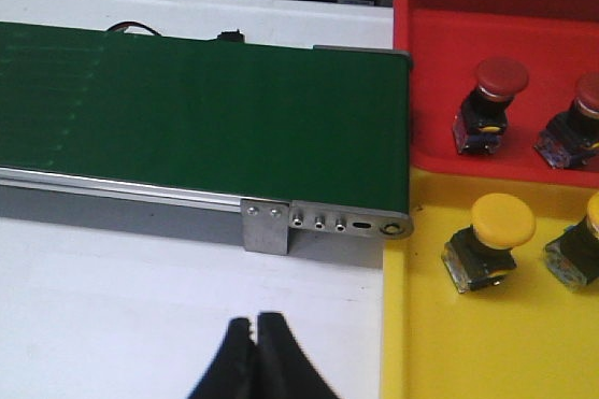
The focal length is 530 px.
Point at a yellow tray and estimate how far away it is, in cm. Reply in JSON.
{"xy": [489, 374], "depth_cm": 34.7}
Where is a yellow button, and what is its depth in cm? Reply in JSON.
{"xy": [502, 218], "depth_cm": 32.3}
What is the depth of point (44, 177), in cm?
36.7
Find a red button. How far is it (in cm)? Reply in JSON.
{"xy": [502, 76], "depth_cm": 38.7}
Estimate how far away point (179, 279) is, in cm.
39.6
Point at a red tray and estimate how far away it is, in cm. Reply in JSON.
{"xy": [454, 19], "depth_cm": 54.0}
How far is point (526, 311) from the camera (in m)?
0.370
